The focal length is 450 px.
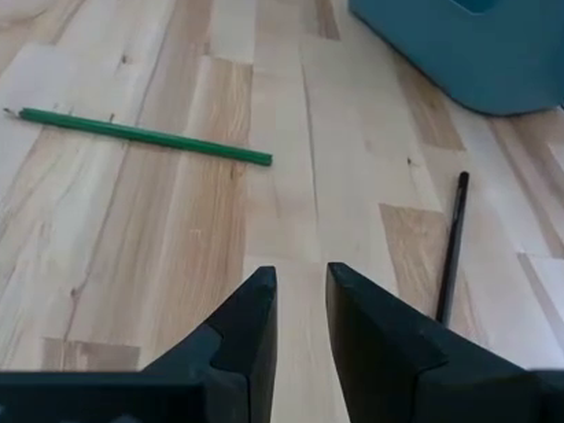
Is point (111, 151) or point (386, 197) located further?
point (386, 197)

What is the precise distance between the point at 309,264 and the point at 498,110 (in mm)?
264

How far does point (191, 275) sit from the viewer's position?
8.97 inches

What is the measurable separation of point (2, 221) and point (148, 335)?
10.0 centimetres

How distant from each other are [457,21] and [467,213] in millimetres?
175

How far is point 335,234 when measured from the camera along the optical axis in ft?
0.895

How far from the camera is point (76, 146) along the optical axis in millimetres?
268

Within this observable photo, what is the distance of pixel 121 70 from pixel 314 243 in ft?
0.664

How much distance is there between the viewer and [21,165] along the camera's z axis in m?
0.248

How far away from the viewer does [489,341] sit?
24.7cm

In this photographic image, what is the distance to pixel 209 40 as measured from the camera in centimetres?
39.4

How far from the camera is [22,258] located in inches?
8.25

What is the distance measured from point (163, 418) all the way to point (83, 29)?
39.8cm

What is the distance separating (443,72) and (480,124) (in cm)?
5.8

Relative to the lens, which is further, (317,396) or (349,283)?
(317,396)

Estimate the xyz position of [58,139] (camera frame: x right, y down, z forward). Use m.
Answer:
(-0.140, -0.045, 0.268)

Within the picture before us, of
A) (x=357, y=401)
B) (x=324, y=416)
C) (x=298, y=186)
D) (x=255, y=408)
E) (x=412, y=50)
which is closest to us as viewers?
(x=255, y=408)

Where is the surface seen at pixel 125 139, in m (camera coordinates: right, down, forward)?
(-0.102, -0.047, 0.283)

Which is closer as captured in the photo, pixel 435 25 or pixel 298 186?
pixel 298 186

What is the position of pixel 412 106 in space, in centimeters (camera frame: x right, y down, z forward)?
(11.5, -9.3, 39.9)

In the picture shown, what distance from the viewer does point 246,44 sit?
40.6 cm

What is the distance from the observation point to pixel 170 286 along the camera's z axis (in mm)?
221

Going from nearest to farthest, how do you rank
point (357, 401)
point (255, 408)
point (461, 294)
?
1. point (255, 408)
2. point (357, 401)
3. point (461, 294)
